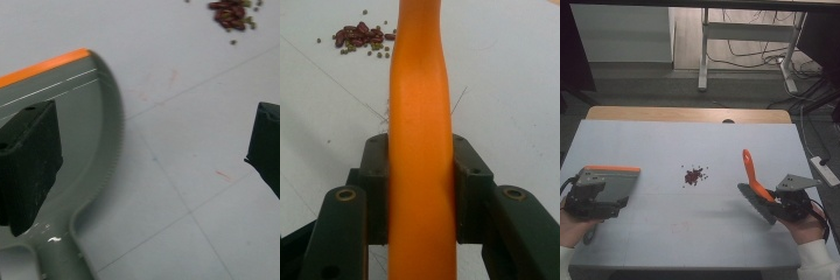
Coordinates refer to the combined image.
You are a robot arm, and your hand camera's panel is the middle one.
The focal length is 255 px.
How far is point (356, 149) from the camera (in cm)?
21.0
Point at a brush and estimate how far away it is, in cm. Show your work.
Location: (419, 117)
Endpoints: (389, 140), (452, 140)
Size in pixels = 452 - 389 = 63 px
True size ≈ 2.2 cm
Distance from the camera = focal length × true size / size in pixels = 255 × 2.2 / 63 = 8.9 cm
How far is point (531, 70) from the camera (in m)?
0.265
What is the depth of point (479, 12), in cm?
32.2
